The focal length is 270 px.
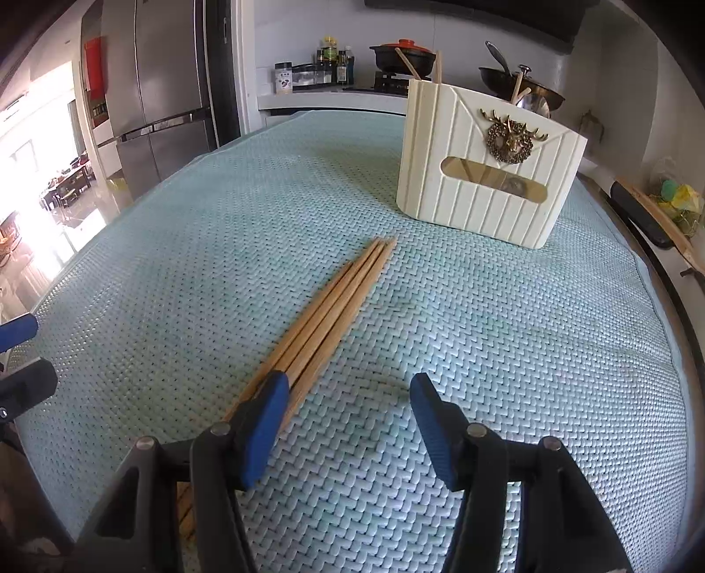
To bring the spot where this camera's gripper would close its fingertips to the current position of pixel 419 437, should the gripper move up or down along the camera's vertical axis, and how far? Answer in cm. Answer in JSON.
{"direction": "down", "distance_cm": 2.6}

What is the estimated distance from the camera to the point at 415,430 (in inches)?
4.55

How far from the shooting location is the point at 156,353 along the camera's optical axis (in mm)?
138

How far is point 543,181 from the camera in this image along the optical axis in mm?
162

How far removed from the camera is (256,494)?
0.092 m

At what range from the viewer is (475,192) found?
19.4 cm

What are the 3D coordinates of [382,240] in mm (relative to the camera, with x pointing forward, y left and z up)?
(210, -27, 51)

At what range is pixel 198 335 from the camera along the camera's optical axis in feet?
0.489

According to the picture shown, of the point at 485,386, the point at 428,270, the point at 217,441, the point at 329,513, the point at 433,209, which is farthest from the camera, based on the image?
the point at 433,209

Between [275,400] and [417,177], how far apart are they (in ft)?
0.643

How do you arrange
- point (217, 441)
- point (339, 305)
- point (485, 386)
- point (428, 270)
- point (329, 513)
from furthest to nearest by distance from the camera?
point (428, 270)
point (339, 305)
point (485, 386)
point (329, 513)
point (217, 441)

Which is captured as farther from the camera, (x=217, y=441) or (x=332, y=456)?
(x=332, y=456)

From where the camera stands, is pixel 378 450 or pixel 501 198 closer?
pixel 378 450

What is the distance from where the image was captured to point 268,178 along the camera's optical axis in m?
0.297

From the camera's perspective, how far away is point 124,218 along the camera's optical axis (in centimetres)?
25.9

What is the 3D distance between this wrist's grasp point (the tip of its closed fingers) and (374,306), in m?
0.052

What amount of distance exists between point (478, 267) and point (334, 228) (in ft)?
0.398

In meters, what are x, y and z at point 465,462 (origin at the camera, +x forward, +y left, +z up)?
(0.064, -0.034, -0.046)

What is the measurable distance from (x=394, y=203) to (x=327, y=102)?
59.3cm

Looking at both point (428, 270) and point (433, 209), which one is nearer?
point (428, 270)

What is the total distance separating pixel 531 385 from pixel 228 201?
1.040 feet

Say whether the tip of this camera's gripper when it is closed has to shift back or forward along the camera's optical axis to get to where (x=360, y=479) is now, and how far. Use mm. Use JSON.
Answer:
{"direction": "back", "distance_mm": 29}

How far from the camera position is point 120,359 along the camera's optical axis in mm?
132

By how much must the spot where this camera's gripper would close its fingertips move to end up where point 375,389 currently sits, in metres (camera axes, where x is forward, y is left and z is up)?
(0.000, -0.012, -0.005)

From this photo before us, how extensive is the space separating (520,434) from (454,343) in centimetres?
6.7

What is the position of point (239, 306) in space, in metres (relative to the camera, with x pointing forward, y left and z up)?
(0.165, 0.070, -0.001)

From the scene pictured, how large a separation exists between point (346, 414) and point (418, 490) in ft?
0.165
